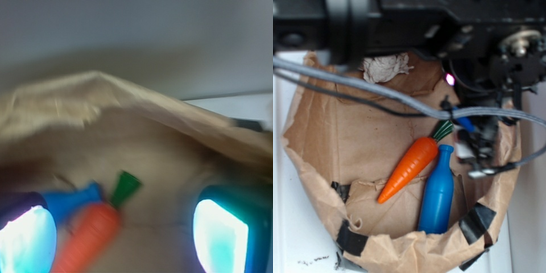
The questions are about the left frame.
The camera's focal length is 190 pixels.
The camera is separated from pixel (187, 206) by 16.6 cm.
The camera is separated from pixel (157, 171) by 16.7 cm.
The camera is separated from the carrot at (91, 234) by 13.9 cm.
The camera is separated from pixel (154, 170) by 16.7 cm.
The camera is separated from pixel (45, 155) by 15.6 cm.
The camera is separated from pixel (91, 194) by 14.7 cm.
